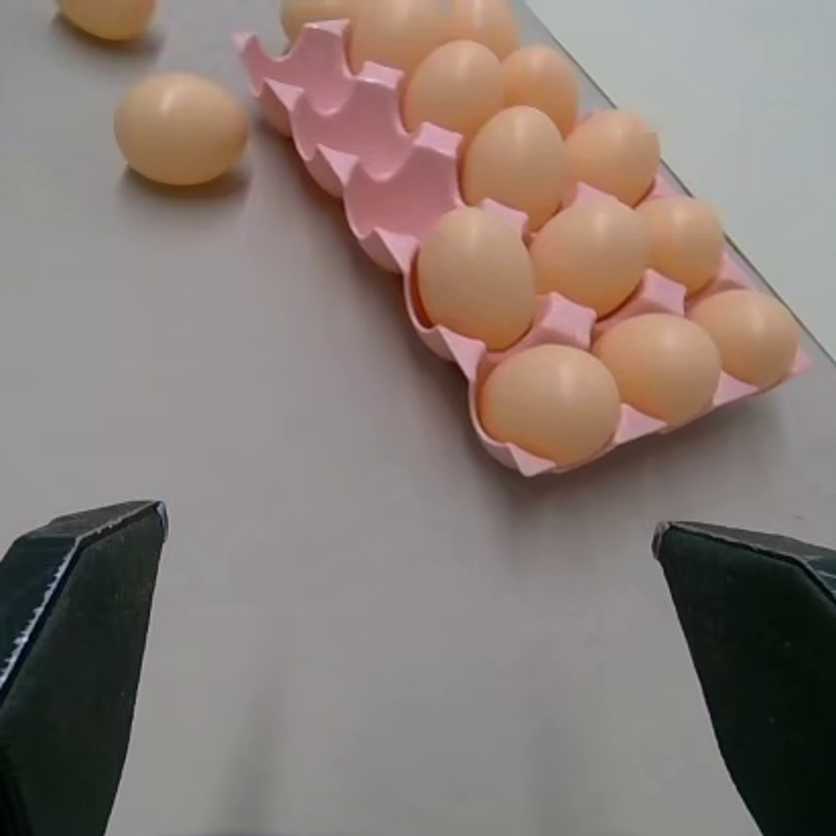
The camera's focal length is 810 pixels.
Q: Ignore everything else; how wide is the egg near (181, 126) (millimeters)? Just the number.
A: 48
